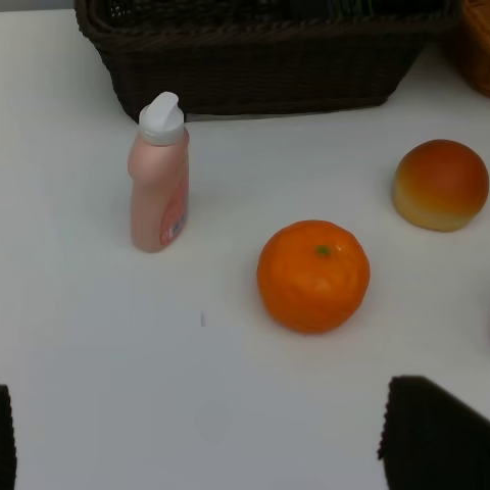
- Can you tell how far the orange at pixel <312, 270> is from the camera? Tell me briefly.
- It's about 15.1 inches away.
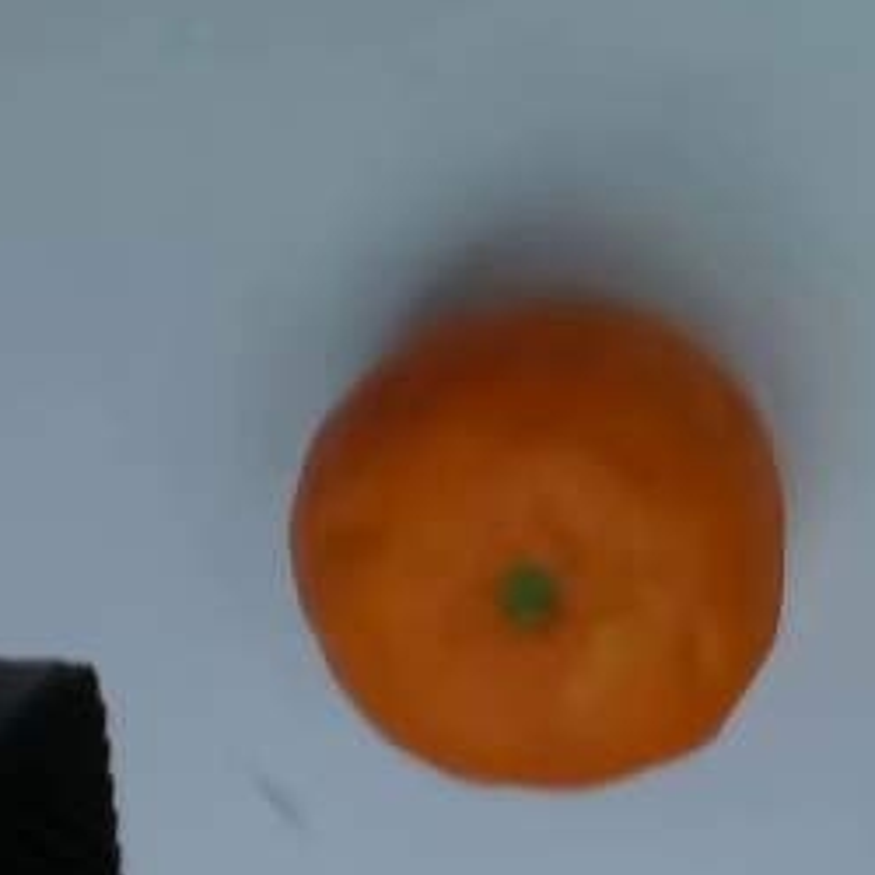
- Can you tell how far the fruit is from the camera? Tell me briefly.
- It's about 11.1 inches away.
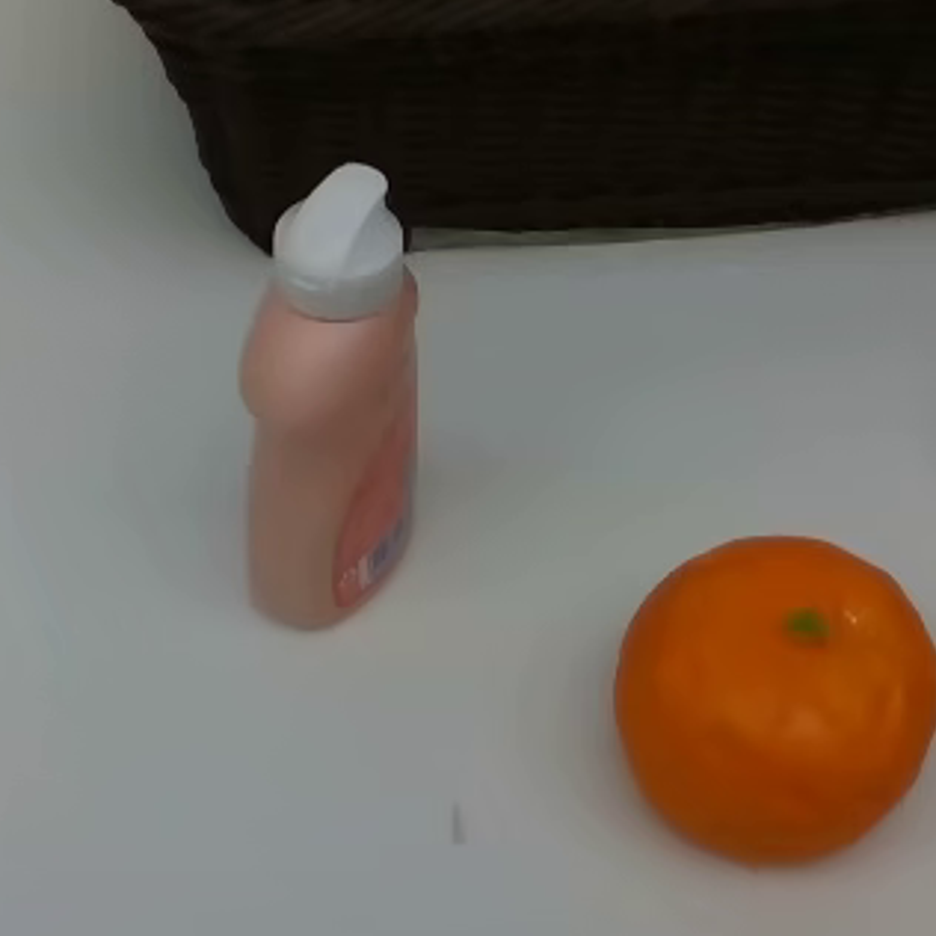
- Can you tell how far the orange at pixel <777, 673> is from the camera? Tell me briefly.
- It's about 15.1 inches away.
